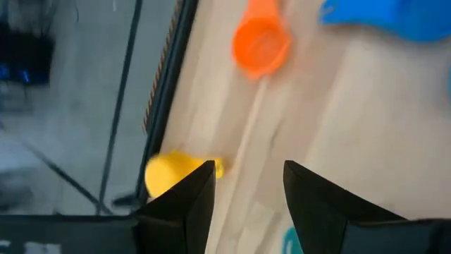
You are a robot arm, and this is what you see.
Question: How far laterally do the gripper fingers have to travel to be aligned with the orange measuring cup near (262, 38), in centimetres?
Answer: Right by 3.6 cm.

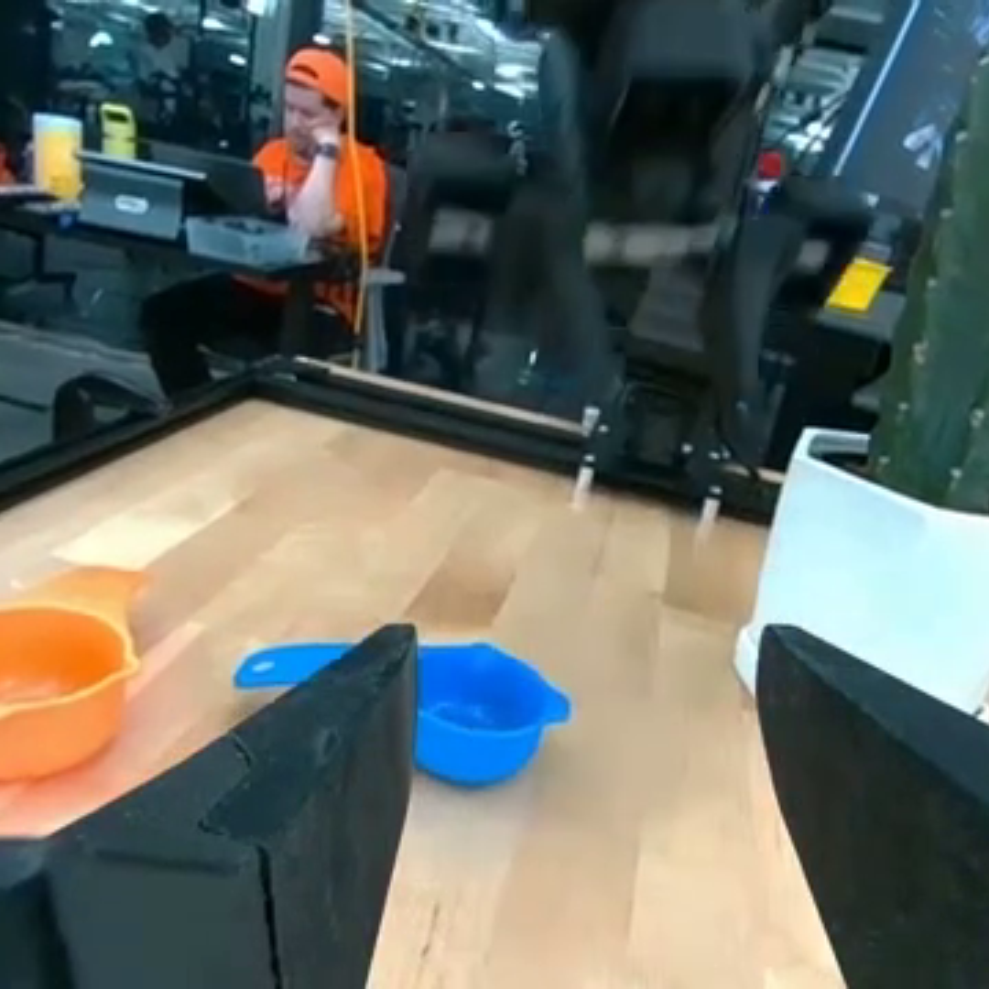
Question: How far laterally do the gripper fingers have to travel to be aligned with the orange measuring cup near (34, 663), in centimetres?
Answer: Left by 20.0 cm.

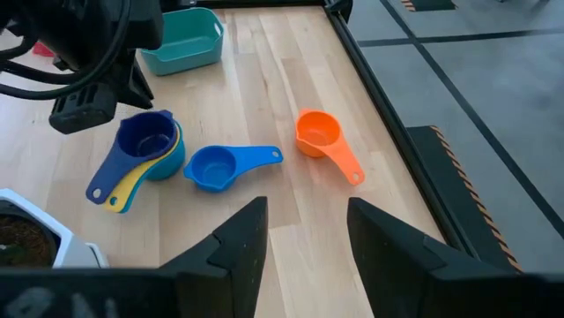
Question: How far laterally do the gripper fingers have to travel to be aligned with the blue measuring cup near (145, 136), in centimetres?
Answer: Left by 20.5 cm.

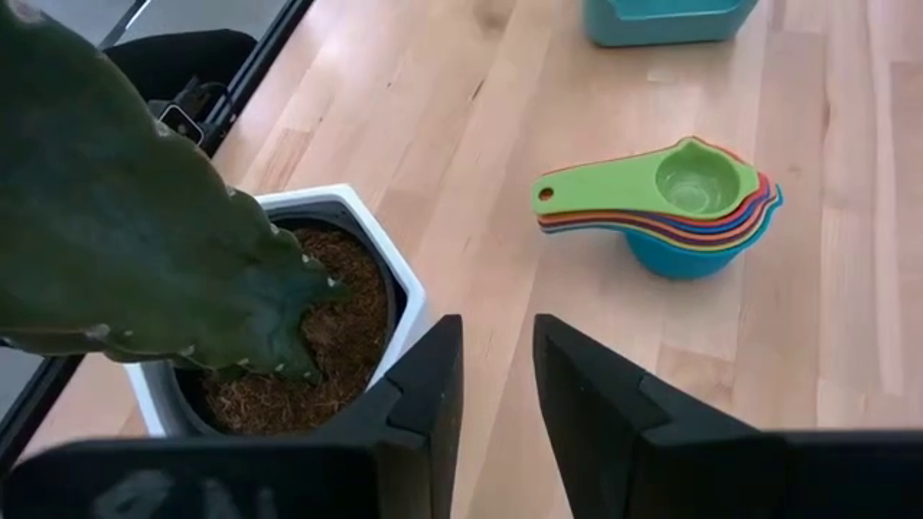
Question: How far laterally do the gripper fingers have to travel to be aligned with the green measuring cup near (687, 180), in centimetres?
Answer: Right by 13.1 cm.

